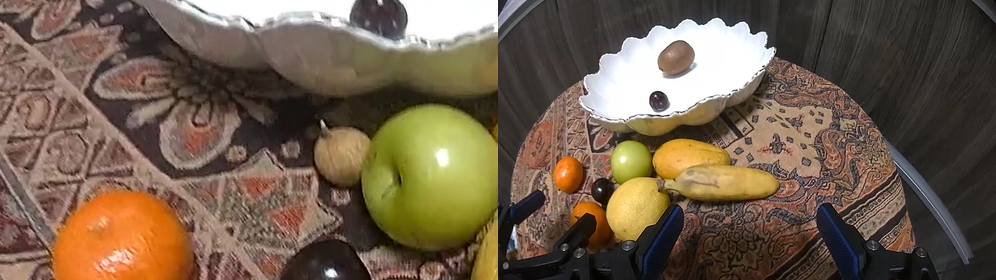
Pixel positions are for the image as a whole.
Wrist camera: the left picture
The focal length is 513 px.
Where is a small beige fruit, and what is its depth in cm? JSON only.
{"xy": [342, 158], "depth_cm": 18.3}
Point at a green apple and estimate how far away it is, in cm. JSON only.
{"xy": [432, 176], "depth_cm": 14.9}
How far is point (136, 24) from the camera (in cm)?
26.9
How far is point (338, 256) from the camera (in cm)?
15.5
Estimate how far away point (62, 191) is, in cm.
20.1
